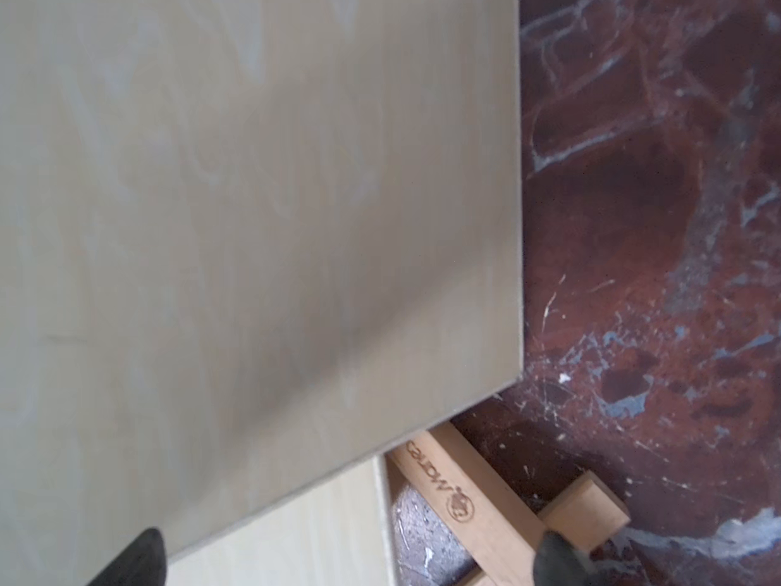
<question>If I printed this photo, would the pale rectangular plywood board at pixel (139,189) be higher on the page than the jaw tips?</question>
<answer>yes</answer>
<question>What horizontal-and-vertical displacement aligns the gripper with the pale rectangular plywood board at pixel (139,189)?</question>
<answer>50 millimetres left / 65 millimetres up</answer>
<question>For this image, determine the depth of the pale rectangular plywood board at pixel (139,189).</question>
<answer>102 millimetres</answer>
